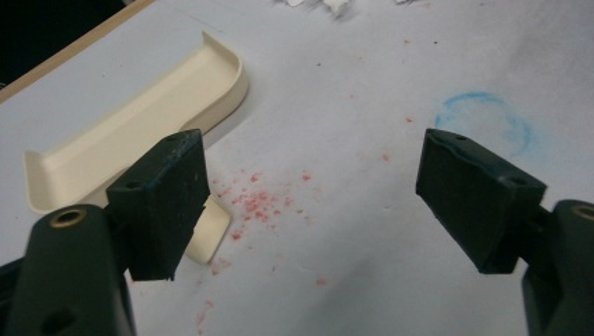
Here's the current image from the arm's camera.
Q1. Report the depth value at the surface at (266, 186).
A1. It's about 7.1 inches away.

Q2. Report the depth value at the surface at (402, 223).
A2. It's about 5.8 inches away.

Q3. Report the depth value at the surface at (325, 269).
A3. It's about 5.7 inches away.

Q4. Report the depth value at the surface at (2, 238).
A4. It's about 8.5 inches away.

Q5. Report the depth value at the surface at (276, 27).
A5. It's about 10.6 inches away.

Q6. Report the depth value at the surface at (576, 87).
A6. It's about 6.4 inches away.

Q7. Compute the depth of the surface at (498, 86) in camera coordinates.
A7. About 6.9 inches from the camera.

